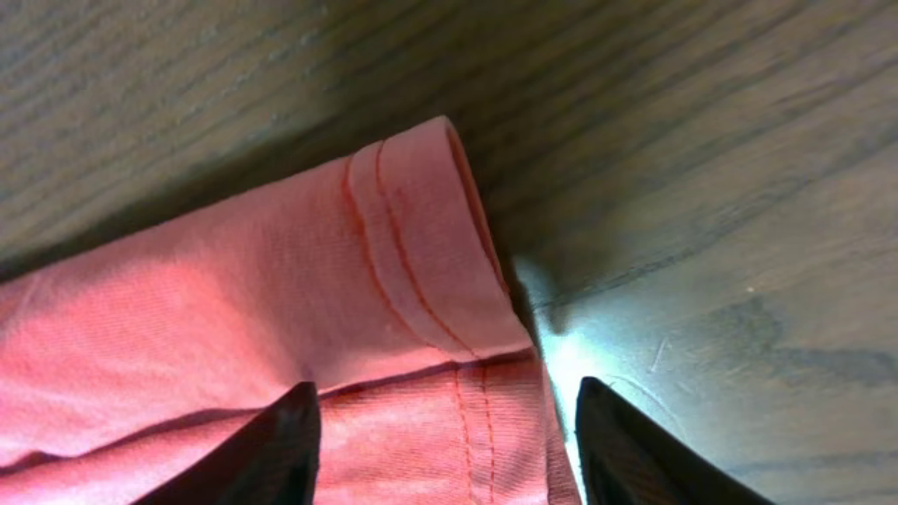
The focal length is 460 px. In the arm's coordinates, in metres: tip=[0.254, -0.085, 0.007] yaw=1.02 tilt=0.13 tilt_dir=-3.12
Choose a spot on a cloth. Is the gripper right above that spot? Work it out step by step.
Cloth: pixel (323, 282)
Going straight down, the gripper lands at: (445, 400)
Gap right in the picture ≈ -0.024 m
Gap up in the picture ≈ 0.029 m
Picture right, in the arm's axes = (cos(yaw), sin(yaw)) = (cos(1.02), sin(1.02)) = (0.523, 0.852)
Picture up, in the arm's axes = (-sin(yaw), cos(yaw)) = (-0.852, 0.523)
Move = gap right × picture right + gap up × picture up = -0.024 × (0.523, 0.852) + 0.029 × (-0.852, 0.523) = (-0.037, -0.005) m
Goal = tip + move = (0.254, -0.085) + (-0.037, -0.005) = (0.217, -0.090) m
Distance to move = √((-0.037)² + (-0.005)²) = 0.037 m
Lined up (within 0.02 m)? 0.037 ≥ 0.02, so no
